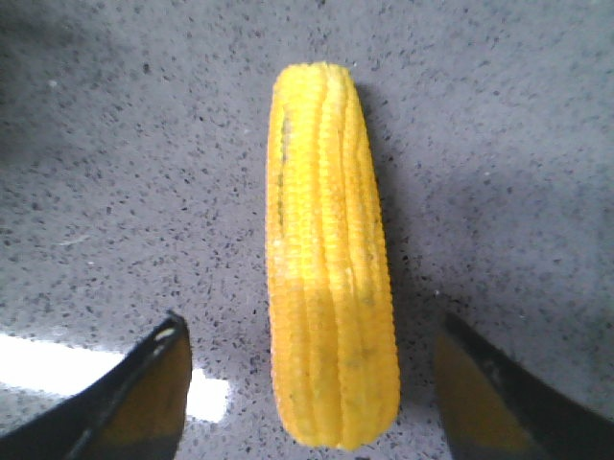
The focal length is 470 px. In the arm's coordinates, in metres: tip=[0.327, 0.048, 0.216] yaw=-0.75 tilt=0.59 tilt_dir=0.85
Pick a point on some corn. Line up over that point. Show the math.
Corn: at (333, 347)
Where the gripper would land: (316, 341)
Offset right in the picture ≈ 0.005 m
Offset up in the picture ≈ -0.002 m
Picture right, in the arm's axes = (cos(yaw), sin(yaw)) = (cos(-0.75), sin(-0.75)) = (0.732, -0.682)
Picture up, in the arm's axes = (-sin(yaw), cos(yaw)) = (0.682, 0.732)
Move = offset right × picture right + offset up × picture up = 0.005 × (0.732, -0.682) + (-0.002) × (0.682, 0.732) = (0.002, -0.005) m
Goal = tip + move = (0.327, 0.048) + (0.002, -0.005) = (0.329, 0.043) m
Distance to move = √(0.002² + (-0.005)²) = 0.005 m
Lined up before the move (within 0.02 m)? 0.005 < 0.02, so yes
